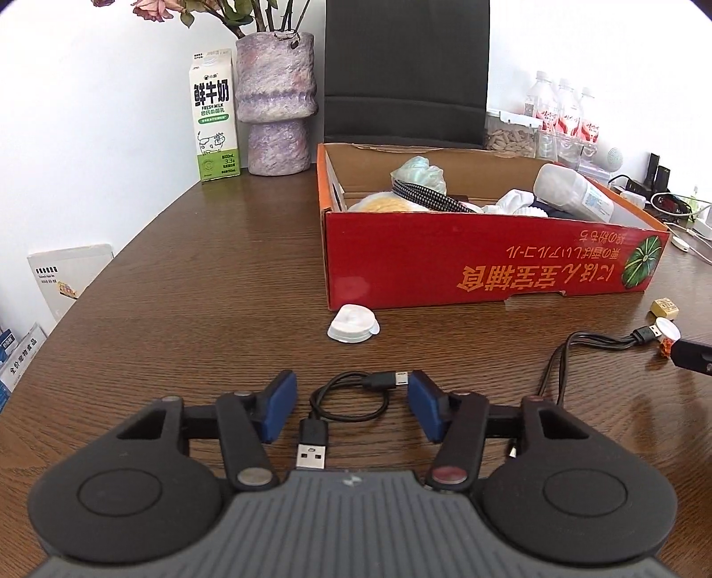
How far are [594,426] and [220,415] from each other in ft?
0.610

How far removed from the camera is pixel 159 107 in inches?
20.00

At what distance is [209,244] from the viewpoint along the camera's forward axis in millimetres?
312

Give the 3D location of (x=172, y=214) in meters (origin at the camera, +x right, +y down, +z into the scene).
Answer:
(-0.244, -0.112, 0.391)

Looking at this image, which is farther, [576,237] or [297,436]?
[576,237]

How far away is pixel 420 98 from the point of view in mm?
440

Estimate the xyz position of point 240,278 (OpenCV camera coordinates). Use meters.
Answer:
(-0.092, -0.016, 0.260)

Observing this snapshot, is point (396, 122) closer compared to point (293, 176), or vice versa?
point (396, 122)

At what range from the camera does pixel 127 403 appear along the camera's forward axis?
15.4cm

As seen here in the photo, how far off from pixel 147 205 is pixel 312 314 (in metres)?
0.642

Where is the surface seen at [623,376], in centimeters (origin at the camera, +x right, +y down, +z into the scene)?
(18.4, 5.4, 16.6)

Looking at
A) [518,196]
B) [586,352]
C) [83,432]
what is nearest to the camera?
[83,432]

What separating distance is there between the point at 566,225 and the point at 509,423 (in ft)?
0.544

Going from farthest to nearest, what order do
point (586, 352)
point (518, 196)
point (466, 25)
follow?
point (466, 25), point (518, 196), point (586, 352)

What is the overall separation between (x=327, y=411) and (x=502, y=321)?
13.5cm

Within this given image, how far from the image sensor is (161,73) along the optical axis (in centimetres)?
46.5

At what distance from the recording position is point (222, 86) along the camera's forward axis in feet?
1.412

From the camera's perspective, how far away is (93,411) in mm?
145

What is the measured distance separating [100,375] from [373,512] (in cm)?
20.9

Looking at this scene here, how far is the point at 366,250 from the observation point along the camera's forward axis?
194 mm

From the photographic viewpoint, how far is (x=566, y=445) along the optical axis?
6.1 centimetres

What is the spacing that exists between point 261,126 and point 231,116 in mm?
63

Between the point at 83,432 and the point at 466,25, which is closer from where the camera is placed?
the point at 83,432
